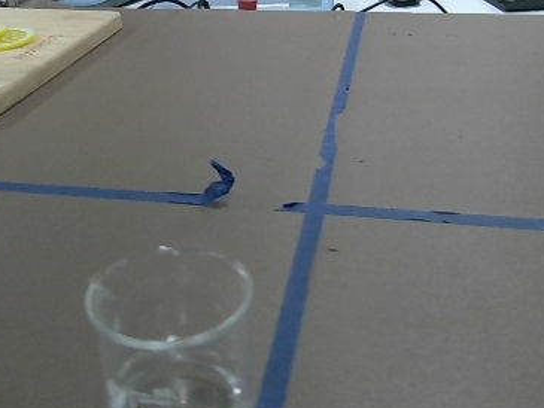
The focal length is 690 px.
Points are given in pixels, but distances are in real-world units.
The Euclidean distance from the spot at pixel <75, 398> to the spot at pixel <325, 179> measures 19.3 centimetres.
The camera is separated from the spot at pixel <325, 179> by 39.6 centimetres.
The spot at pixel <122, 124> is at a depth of 46.7 centimetres.
